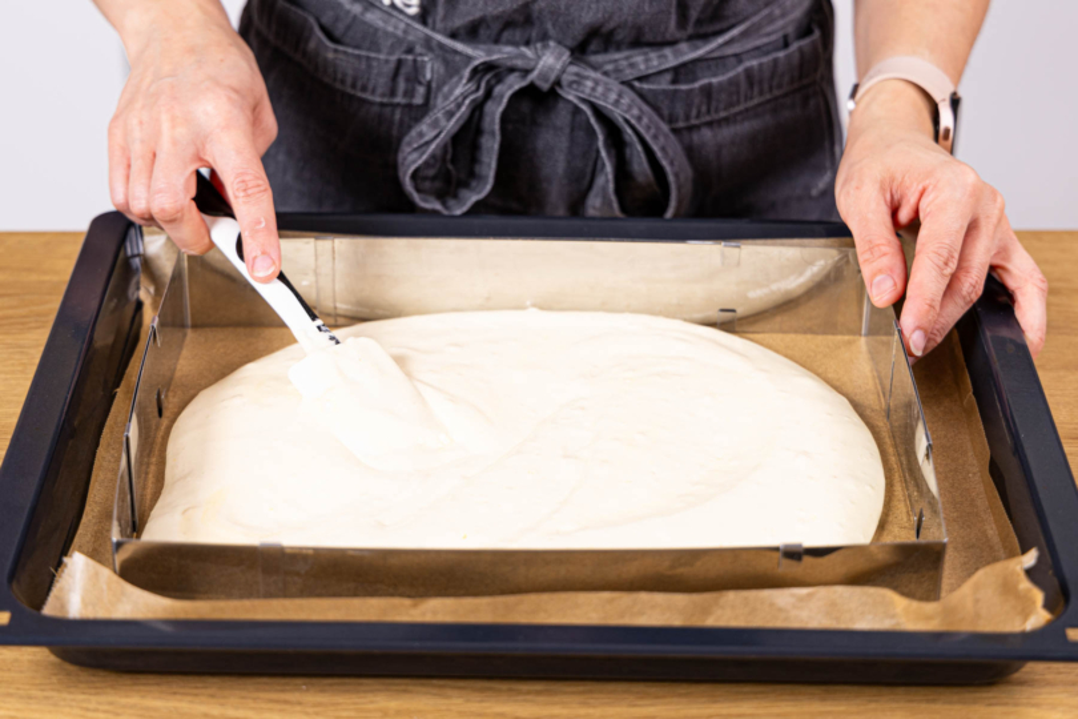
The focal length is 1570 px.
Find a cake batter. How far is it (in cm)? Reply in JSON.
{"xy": [521, 444], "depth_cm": 73.1}
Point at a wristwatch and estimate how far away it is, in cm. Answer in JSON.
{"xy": [922, 81], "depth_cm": 80.8}
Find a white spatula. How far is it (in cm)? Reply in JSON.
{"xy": [273, 289], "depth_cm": 75.4}
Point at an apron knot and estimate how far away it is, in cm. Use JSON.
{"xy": [474, 136], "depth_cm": 85.5}
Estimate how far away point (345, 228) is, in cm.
81.9
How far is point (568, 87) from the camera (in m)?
0.827
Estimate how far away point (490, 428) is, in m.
0.737
